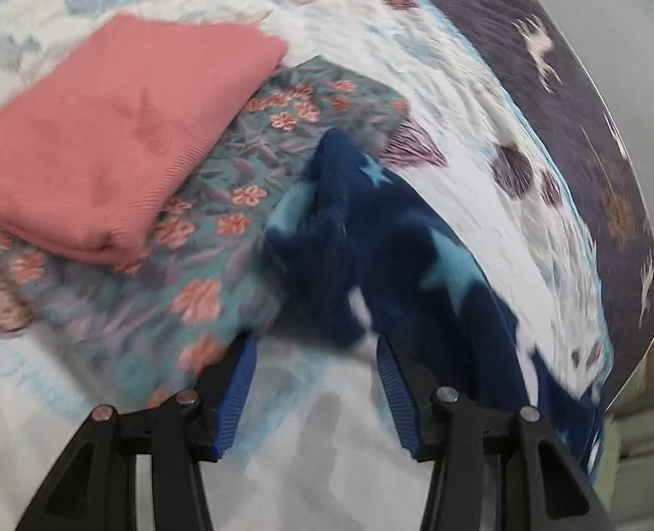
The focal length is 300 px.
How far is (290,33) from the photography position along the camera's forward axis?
0.919 ft

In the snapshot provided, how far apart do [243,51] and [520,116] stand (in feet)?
1.904

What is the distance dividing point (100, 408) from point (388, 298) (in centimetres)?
12.6

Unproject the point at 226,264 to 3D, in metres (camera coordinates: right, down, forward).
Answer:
(-0.038, 0.000, 0.107)

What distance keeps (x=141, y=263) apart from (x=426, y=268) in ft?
0.408

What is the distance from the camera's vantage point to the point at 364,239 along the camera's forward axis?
0.139 metres

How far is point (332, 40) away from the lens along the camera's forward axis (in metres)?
0.311

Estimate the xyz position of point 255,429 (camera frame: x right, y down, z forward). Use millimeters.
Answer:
(-30, 70, 110)

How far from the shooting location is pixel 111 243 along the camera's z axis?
0.088 meters

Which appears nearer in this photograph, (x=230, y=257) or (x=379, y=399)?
(x=230, y=257)

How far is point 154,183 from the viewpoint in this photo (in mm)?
99

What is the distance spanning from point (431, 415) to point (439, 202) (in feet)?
0.617

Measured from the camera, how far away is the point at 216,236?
0.114m

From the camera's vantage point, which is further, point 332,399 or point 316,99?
point 316,99

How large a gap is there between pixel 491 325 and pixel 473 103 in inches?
19.44

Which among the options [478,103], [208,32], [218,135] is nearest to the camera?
[218,135]

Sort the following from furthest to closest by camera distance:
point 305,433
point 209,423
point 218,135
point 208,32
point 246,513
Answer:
1. point 208,32
2. point 218,135
3. point 305,433
4. point 246,513
5. point 209,423

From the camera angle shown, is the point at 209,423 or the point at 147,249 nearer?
the point at 209,423

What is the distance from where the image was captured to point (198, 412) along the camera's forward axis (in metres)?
0.066

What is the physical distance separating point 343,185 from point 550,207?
54.6cm

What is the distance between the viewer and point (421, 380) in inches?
3.29

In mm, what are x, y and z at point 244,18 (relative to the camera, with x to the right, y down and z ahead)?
(-97, -300, 257)

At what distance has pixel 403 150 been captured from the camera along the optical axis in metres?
0.237
